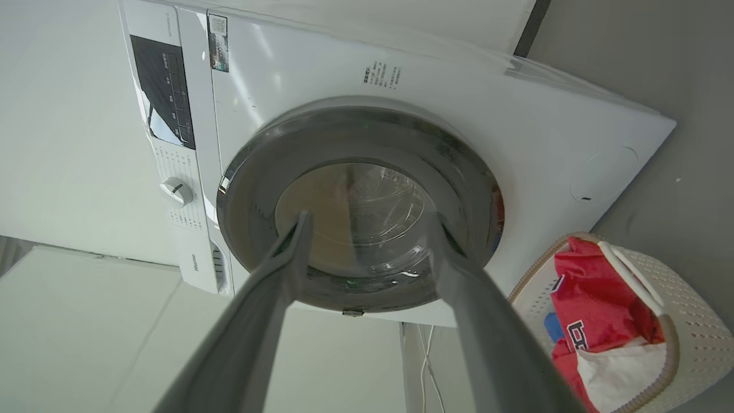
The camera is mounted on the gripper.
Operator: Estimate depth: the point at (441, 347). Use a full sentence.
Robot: Measured from the camera, the point at (441, 347) is 118.0 centimeters away.
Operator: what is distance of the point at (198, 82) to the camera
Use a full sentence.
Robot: Relative to the camera, the point at (198, 82) sits at a depth of 39.4 centimeters.
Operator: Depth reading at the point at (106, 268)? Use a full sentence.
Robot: Along the camera's viewing axis, the point at (106, 268) is 150.5 centimeters out.
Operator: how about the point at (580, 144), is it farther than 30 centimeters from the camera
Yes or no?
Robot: yes
